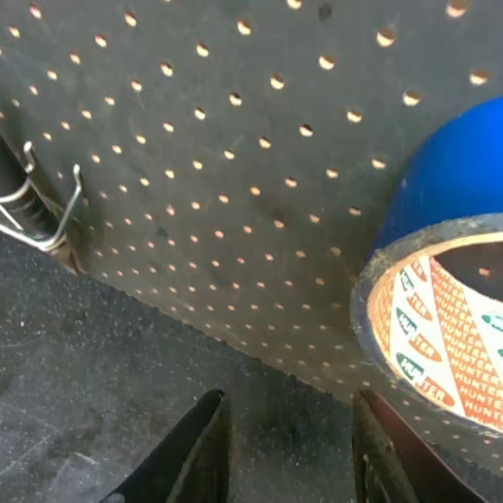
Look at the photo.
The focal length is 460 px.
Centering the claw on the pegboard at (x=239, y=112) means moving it 0.019 m to the left and 0.044 m up.
